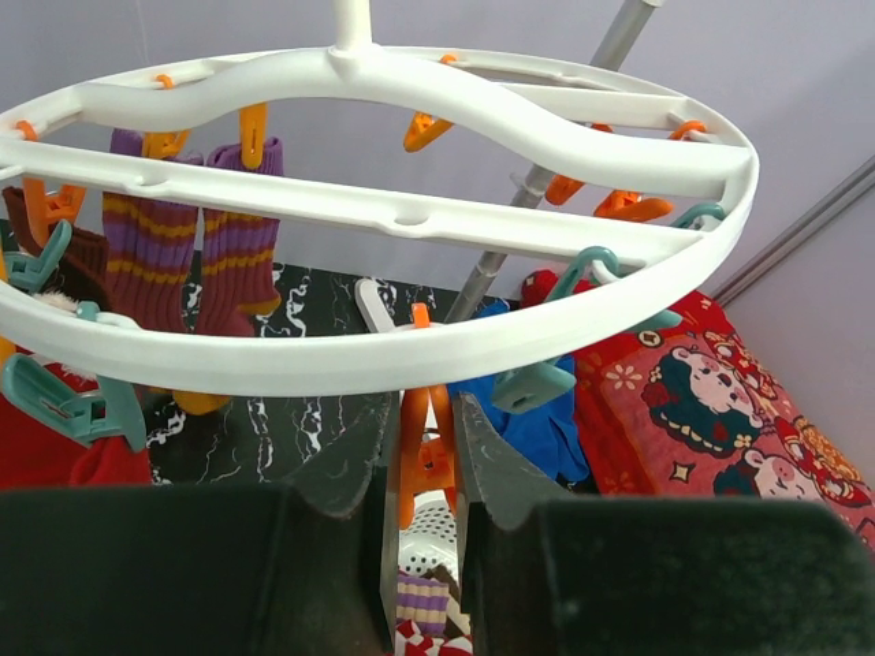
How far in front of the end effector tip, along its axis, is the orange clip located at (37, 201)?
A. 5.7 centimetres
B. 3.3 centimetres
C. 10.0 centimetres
C. 10.0 centimetres
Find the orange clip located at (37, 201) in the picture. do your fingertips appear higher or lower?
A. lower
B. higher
A. lower
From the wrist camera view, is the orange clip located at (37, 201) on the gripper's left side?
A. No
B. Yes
B. Yes
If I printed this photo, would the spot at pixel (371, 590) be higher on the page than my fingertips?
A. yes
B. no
B. no
